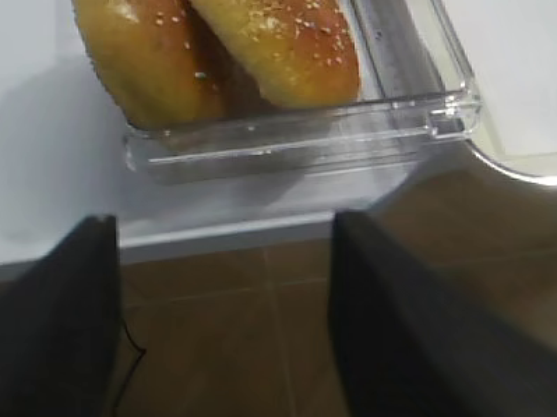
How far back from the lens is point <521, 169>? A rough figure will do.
approx. 29 cm
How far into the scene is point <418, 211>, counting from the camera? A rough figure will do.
approx. 119 cm
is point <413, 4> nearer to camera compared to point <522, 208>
yep
